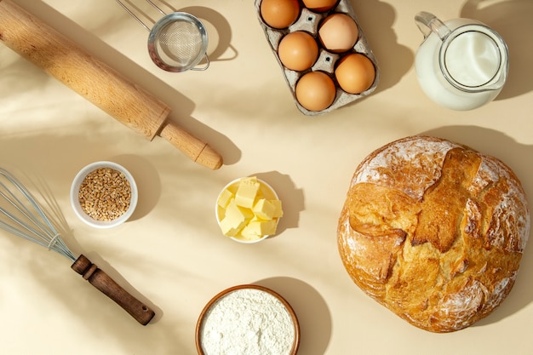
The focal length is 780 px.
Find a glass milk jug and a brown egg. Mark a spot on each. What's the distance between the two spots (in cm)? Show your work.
Glass milk jug: pixel (460, 61), depth ≈ 80.3 cm
Brown egg: pixel (355, 73), depth ≈ 83.3 cm
Gap across the image ≈ 10.4 cm
Depth gap = 83.3 - 80.3 = 3.0 cm
Straight-line distance = √(gap across the image² + depth gap²) = √(10.4² + 3.0²) = 10.8 cm
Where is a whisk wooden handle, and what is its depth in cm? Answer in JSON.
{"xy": [112, 289], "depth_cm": 87.7}
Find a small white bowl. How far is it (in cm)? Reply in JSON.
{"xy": [77, 198], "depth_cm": 87.7}
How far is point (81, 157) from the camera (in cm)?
90.1
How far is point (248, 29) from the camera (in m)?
0.898
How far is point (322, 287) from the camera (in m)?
0.896
